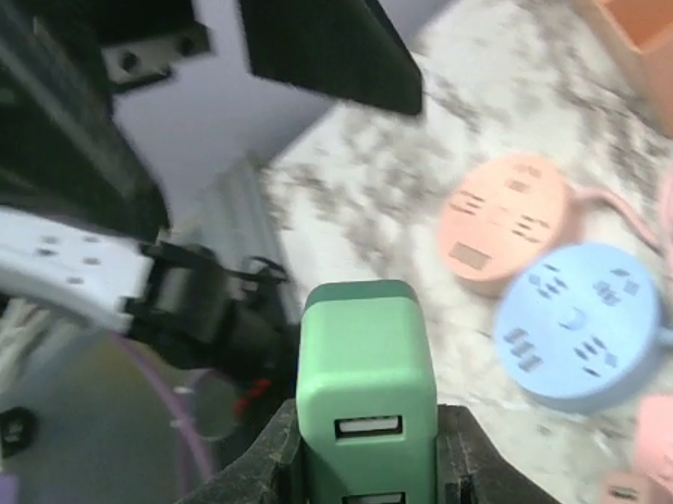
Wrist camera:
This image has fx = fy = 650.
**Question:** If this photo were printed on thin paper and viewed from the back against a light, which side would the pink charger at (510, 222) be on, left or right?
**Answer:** Left

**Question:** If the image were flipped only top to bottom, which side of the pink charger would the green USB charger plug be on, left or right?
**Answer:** Left

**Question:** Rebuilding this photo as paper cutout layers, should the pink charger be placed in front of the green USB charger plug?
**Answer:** No

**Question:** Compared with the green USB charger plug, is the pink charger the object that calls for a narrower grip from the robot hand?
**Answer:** No

